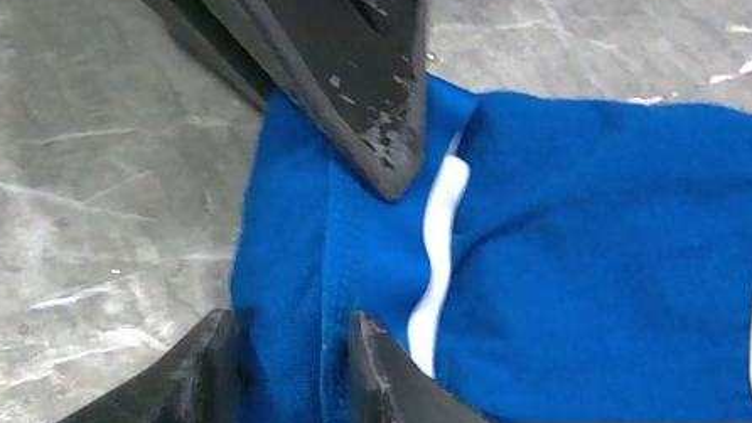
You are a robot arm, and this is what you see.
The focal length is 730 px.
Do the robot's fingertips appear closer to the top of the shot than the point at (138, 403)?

yes

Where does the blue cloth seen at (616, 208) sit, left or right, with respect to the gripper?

right

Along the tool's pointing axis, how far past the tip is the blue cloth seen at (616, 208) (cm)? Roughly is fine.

3

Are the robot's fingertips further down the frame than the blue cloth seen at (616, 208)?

yes

